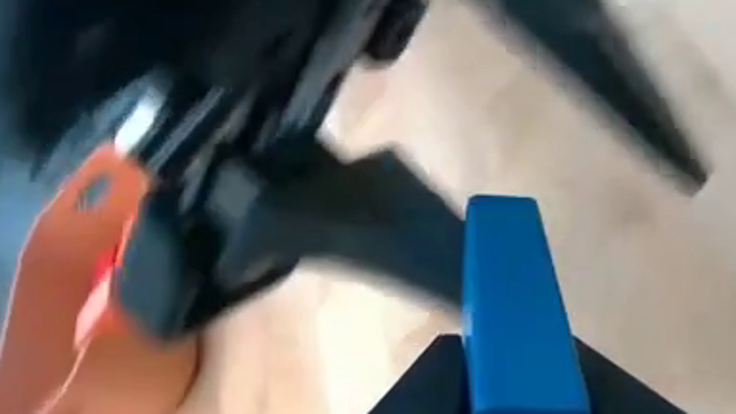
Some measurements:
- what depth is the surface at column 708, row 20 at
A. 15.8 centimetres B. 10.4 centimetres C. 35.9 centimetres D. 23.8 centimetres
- D
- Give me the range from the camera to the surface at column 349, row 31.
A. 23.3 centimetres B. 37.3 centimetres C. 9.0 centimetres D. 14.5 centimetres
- D
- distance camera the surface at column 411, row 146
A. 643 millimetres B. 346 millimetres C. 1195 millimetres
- B
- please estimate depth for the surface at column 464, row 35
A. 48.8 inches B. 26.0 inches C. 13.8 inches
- C
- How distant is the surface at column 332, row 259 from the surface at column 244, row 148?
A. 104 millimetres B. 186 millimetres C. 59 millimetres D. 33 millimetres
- D
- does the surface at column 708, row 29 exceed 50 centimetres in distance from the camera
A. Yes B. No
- B
